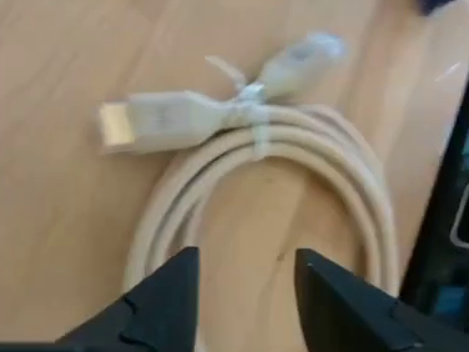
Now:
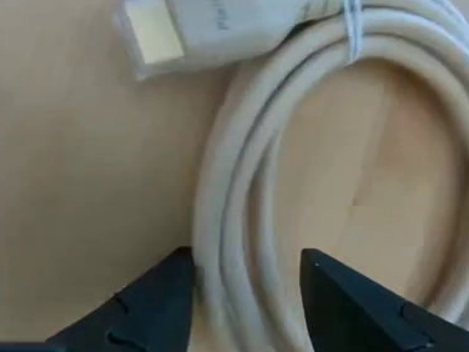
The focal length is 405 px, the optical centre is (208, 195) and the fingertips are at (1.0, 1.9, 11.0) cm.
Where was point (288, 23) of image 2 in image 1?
[211, 128]
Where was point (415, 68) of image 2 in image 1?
[310, 166]
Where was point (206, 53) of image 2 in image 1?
[150, 142]
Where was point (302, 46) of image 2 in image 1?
[222, 144]
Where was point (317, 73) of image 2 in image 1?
[233, 162]
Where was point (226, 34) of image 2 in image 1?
[165, 131]
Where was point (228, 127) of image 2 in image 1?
[161, 192]
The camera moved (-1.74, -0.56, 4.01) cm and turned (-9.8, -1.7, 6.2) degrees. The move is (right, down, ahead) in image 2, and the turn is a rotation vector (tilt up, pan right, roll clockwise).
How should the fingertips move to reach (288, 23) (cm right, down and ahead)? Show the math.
Match in image 1: (211, 128)
Lens distortion: small
Corrected for the turn = (211, 128) rotated by (9.8, 1.7, -6.2) degrees = (212, 54)
Shift in x = 212 - 288 = -76 px
Pixels from centre = 212 - 208 = 4 px
Depth = (focal length * move right - pixels from centre * move ahead) / shift = (405 * (-1.74) - 4 * 4.01) / (-76) = (-704.7 - 16.04) / (-76) = -720.74 / (-76) = 9.5 cm
Right of the camera = (x - centre x) * depth / focal length = (288 - 208) * 9.5 / 405 = 1.9 cm
Down from the camera = (y - centre y) * depth / focal length = (23 - 195) * 9.5 / 405 = -4.0 cm
From the fingertips = (right, down, depth) - fingertips = (1.9, -4.0, 9.5) - (1.0, 1.9, 11.0) = (0.9, -5.9, -1.5) cm
Would closing now pinch that exact spot? no
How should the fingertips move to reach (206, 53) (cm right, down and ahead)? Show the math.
Match in image 1: (150, 142)
Lens distortion: small
Corrected for the turn = (150, 142) rotated by (9.8, 1.7, -6.2) degrees = (151, 76)
Shift in x = 151 - 206 = -55 px
Pixels from centre = 151 - 208 = -57 px
Depth = (focal length * move right - pixels from centre * move ahead) / shift = (405 * (-1.74) - (-57) * 4.01) / (-55) = (-704.7 - (-228.57)) / (-55) = -476.13 / (-55) = 8.7 cm
Right of the camera = (x - centre x) * depth / focal length = (206 - 208) * 8.7 / 405 = 0.0 cm
Down from the camera = (y - centre y) * depth / focal length = (53 - 195) * 8.7 / 405 = -3.1 cm
From the fingertips = (right, down, depth) - fingertips = (0.0, -3.1, 8.7) - (1.0, 1.9, 11.0) = (-1.0, -5.0, -2.3) cm
Would closing now pinch that exact spot? no
